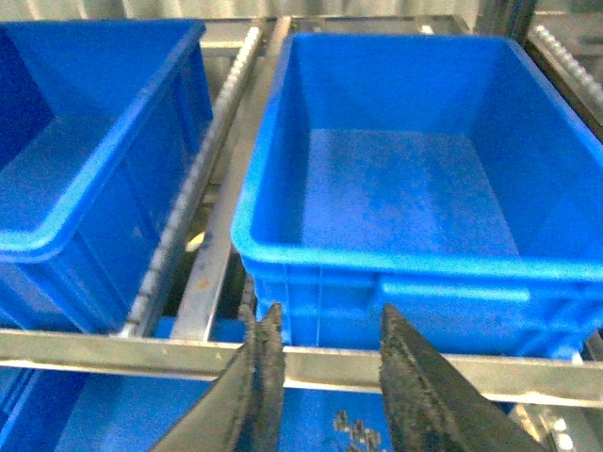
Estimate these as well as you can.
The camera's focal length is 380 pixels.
In this photo, of pixel (561, 347) and pixel (395, 200), the more distant one is pixel (395, 200).
In this image, pixel (34, 169) is behind pixel (540, 92) by roughly 0.19 m.
The range from the camera to pixel (203, 105) is 0.67 m.
